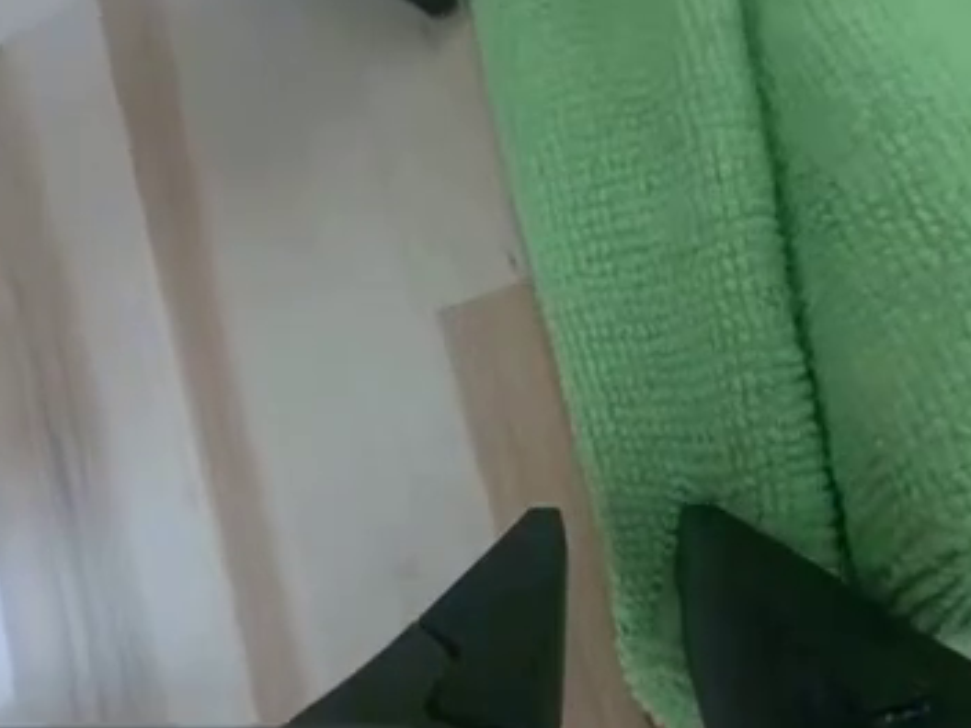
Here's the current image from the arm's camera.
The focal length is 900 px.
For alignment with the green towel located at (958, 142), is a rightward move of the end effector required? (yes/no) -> yes
